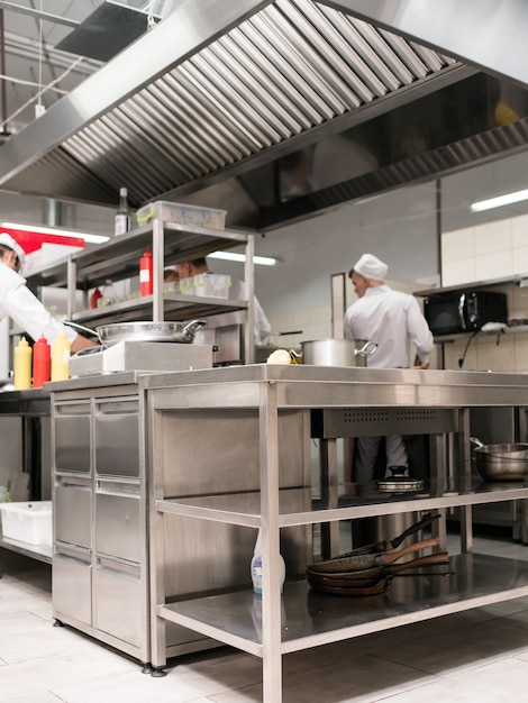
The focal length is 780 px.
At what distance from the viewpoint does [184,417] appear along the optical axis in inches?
91.3

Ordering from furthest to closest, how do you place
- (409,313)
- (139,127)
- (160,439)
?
1. (409,313)
2. (139,127)
3. (160,439)

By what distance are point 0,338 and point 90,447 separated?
297 centimetres

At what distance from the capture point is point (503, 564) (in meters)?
2.71

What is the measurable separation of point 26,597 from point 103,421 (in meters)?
1.21

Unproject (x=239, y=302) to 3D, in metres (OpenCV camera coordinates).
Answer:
(-0.13, -0.26, 4.09)

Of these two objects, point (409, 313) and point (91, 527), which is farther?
point (409, 313)

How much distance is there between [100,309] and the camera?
441 cm

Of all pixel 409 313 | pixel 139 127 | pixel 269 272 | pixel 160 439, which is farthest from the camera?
pixel 269 272

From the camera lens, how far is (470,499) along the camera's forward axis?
2.27 metres

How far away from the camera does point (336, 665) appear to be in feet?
7.30

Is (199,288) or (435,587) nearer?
(435,587)

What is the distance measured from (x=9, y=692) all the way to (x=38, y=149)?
2.43 meters

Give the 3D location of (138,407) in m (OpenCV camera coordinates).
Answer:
(-0.37, 0.16, 2.28)

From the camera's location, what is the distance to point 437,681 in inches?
82.6

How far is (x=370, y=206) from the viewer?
7188 millimetres

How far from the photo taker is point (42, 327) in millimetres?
3654

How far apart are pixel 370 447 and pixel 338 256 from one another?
3.36m

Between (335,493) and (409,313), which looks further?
(409,313)

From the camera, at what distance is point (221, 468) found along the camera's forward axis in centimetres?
240

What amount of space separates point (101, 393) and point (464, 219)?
177 inches

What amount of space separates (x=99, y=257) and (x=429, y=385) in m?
2.99

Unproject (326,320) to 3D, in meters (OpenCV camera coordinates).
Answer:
(0.60, -0.30, 7.48)
